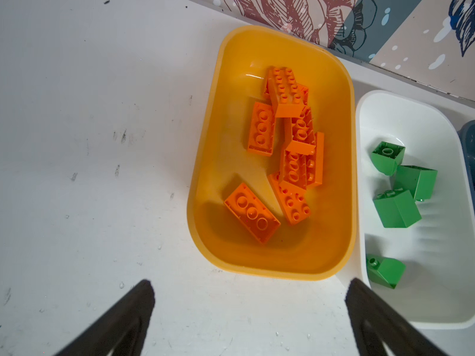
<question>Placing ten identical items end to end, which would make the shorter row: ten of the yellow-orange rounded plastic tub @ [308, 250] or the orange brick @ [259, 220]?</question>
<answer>the orange brick</answer>
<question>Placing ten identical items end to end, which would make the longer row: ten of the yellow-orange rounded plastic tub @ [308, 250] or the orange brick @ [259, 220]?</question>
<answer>the yellow-orange rounded plastic tub</answer>
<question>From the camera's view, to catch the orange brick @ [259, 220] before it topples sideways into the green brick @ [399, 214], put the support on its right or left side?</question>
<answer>right</answer>
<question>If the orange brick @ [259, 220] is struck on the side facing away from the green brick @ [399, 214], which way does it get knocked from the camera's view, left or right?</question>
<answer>right</answer>
